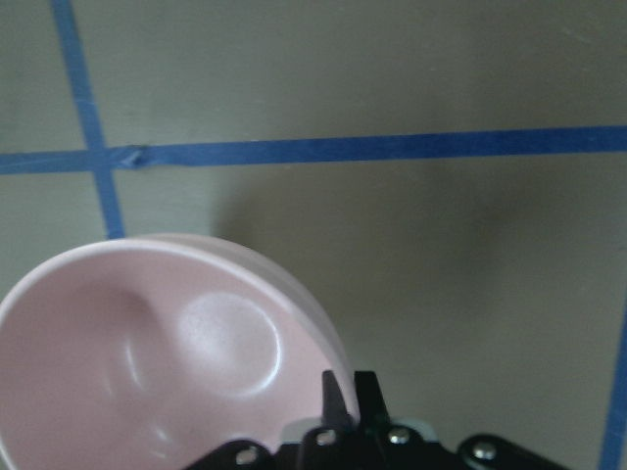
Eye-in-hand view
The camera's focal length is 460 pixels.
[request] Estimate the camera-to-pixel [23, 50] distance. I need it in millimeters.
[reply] 196
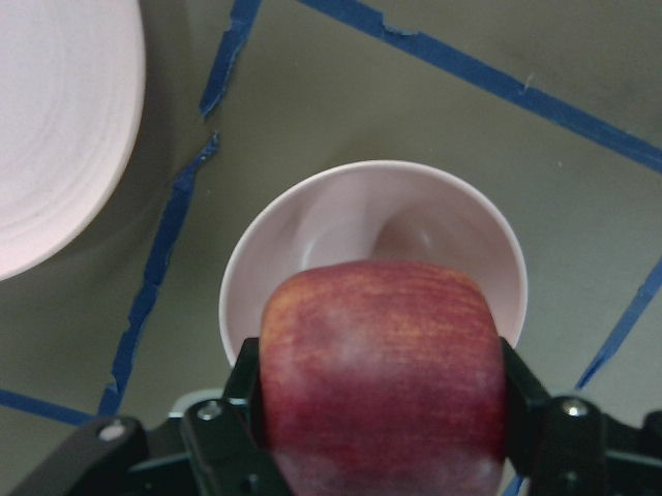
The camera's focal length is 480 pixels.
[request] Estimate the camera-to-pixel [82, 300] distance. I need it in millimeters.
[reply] 236
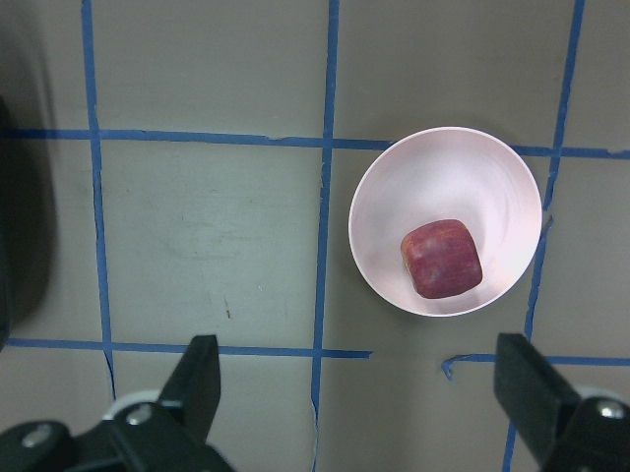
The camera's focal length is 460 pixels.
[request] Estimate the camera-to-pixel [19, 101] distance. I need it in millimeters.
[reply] 461
